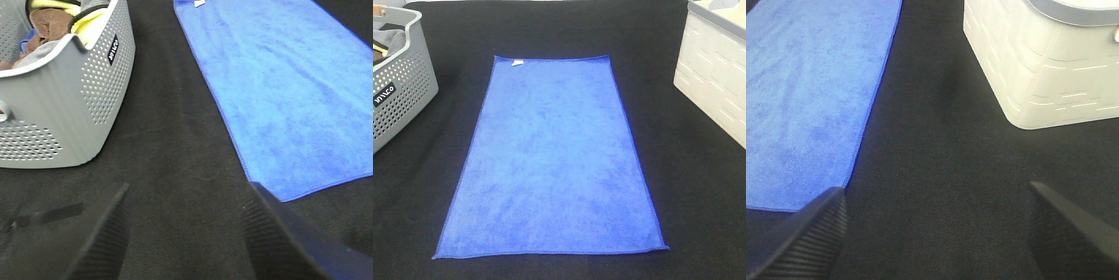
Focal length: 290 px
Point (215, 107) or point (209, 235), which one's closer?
point (209, 235)
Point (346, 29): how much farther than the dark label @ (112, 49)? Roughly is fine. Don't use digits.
seventeen centimetres
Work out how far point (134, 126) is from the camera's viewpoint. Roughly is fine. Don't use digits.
forty-nine centimetres
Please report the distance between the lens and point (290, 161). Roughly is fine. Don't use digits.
forty-two centimetres
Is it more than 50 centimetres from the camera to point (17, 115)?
nope
